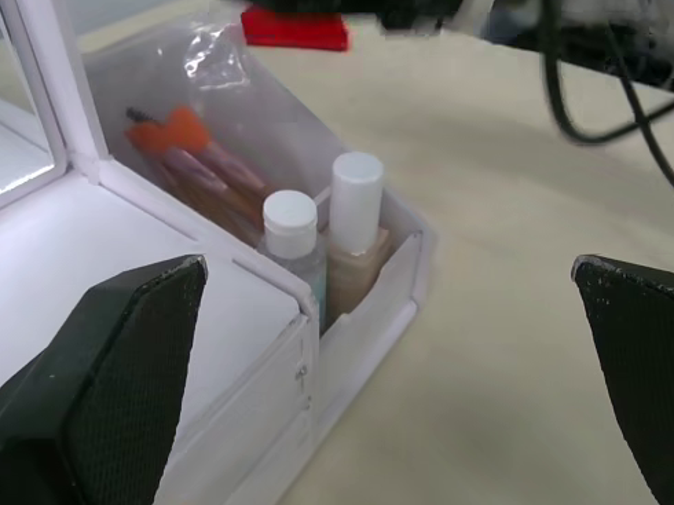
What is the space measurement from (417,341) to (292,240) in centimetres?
13.4

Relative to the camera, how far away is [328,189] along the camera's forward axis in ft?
0.919

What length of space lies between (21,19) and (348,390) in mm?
217

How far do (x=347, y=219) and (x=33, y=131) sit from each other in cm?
14.7

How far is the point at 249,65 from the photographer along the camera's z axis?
294 millimetres

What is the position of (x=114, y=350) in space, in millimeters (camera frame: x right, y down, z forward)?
(-26, 12, 65)

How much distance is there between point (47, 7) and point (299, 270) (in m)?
0.138

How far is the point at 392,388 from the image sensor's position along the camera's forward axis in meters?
0.308

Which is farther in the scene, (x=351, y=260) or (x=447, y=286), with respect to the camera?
(x=447, y=286)

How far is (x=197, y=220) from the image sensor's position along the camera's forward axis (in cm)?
21.4

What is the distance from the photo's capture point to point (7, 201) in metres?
0.234

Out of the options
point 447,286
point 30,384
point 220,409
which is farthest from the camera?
point 447,286

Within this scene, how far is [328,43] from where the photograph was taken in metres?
0.596

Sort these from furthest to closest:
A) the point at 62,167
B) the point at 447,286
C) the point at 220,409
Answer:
the point at 447,286, the point at 62,167, the point at 220,409

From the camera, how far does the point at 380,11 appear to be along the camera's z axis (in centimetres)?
24.3

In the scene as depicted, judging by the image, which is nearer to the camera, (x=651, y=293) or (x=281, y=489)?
(x=651, y=293)

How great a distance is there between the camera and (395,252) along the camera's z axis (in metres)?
0.280

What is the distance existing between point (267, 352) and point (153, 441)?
0.343ft

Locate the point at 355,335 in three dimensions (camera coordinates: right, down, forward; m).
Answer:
(0.009, 0.040, 0.267)

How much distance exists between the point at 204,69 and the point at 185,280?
24.5cm

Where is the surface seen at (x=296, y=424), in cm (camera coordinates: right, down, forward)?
(-1.6, 6.9, 22.0)

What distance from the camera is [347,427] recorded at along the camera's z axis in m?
0.289

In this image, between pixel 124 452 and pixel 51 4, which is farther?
pixel 51 4
